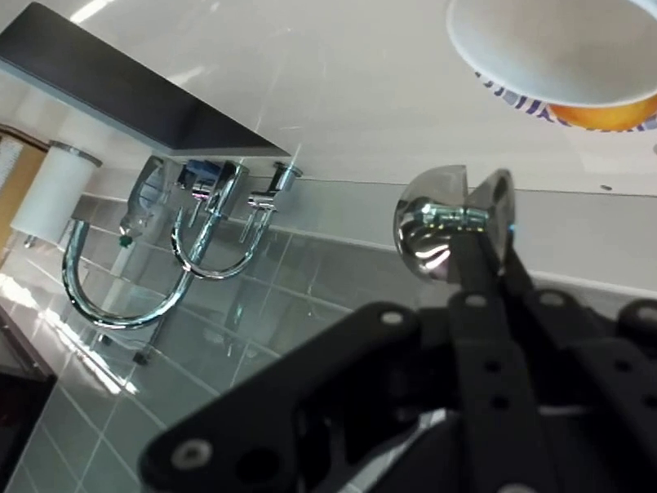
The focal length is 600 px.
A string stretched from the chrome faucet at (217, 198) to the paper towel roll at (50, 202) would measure 24.2 inches.
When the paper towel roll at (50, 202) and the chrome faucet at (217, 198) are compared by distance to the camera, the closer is the chrome faucet.
